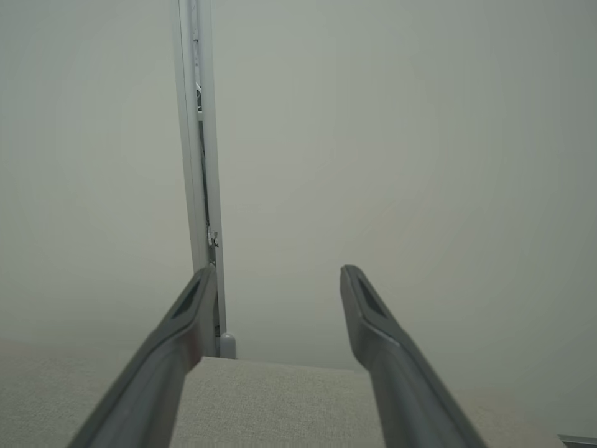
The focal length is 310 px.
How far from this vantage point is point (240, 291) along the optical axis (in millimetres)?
685

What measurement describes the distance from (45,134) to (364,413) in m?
0.80

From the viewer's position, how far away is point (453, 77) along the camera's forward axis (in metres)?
0.51

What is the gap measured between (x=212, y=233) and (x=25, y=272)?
1.718 feet

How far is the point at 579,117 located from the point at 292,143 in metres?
0.46

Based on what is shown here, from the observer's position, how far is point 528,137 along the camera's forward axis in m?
0.52

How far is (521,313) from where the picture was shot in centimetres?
60.9

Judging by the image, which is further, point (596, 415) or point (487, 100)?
point (596, 415)

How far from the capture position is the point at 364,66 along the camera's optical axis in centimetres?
53.1

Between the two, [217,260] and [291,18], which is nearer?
[291,18]

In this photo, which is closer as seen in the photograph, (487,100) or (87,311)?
(487,100)

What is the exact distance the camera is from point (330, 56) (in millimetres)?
533

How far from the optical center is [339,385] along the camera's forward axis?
1.333 ft

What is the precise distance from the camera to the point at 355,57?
52.9cm

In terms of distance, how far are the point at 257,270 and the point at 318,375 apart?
288mm

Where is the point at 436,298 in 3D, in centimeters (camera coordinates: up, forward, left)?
(-14.7, 62.5, -27.1)

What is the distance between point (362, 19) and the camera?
50.9 centimetres

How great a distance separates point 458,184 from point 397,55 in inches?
9.78

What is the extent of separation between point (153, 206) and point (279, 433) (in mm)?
514

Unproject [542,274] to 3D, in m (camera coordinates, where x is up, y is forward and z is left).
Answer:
(-0.093, 0.584, -0.447)

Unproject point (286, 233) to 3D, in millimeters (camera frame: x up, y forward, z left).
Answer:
(-20, 634, 26)
